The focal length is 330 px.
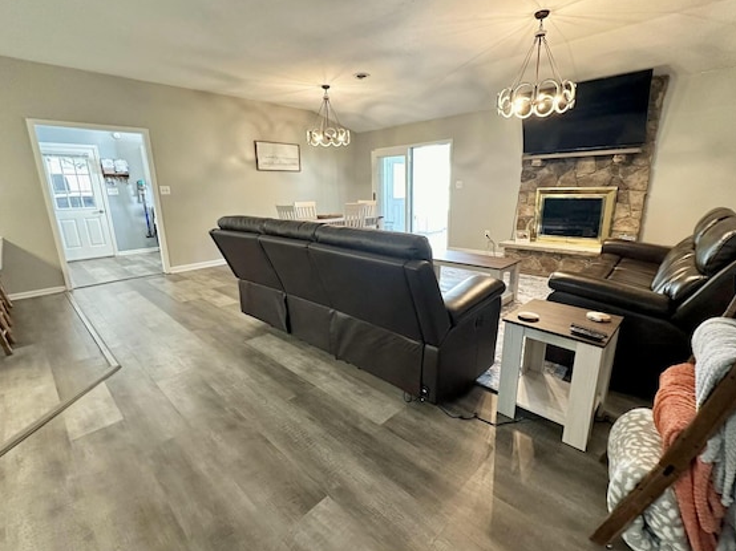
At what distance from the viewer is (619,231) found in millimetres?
4260

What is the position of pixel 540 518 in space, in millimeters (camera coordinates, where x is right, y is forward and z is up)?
(653, 1255, -918)

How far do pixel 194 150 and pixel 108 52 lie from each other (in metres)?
1.60

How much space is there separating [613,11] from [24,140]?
6.21 m

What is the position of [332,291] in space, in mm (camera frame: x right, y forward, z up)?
(-223, 2127, -99)

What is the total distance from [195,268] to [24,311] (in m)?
2.06

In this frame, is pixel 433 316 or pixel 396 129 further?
pixel 396 129

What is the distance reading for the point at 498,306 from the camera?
2122mm

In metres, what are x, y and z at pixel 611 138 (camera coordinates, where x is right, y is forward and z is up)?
(3.04, 4.02, 1.71)

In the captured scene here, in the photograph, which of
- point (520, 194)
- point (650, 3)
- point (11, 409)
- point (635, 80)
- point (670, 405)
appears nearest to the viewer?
point (670, 405)

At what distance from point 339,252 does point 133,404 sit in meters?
1.53

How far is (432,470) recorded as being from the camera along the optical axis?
1.48 metres

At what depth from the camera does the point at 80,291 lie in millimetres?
4255

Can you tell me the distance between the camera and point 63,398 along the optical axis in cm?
206

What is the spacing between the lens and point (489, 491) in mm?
1370

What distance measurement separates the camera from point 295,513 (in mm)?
1308

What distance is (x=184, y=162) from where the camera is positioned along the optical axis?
16.4 feet

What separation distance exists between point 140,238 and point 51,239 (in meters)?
2.74

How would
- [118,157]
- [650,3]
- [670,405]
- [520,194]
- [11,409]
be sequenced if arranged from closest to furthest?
1. [670,405]
2. [11,409]
3. [650,3]
4. [520,194]
5. [118,157]

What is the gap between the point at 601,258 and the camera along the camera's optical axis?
343 cm

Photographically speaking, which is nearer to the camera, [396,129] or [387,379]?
[387,379]

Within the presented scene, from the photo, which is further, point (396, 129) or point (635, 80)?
point (396, 129)

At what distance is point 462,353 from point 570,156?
3.94 m
